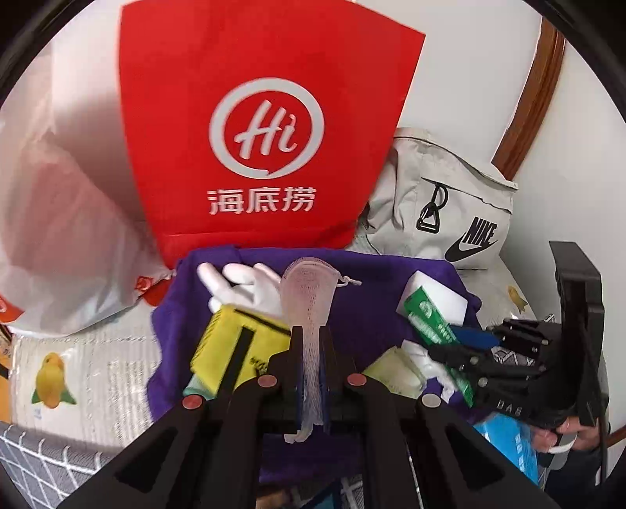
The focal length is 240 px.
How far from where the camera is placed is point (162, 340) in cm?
16.4

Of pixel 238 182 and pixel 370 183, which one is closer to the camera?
pixel 238 182

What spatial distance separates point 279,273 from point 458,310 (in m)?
0.210

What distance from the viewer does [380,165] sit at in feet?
0.679

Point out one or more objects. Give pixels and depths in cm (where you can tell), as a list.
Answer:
- mesh pouch (308,305)
- red paper bag (270,129): 15.3 cm

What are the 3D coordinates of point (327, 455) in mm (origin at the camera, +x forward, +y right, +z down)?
(144, 14, 140)

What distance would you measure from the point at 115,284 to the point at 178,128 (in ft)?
0.501

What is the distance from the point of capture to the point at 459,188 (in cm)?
25.5

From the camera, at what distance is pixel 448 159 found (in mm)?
240

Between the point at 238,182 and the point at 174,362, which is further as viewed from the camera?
the point at 238,182

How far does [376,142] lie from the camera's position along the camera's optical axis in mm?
184

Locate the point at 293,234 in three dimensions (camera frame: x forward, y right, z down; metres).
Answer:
(0.248, -0.016, -0.039)

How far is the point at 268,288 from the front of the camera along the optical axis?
20.0 centimetres

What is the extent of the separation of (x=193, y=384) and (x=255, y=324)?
0.226 ft

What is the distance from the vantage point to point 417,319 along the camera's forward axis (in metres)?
0.212

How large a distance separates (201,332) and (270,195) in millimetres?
135

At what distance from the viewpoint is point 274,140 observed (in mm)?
161

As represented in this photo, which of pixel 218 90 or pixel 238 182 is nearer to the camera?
pixel 218 90
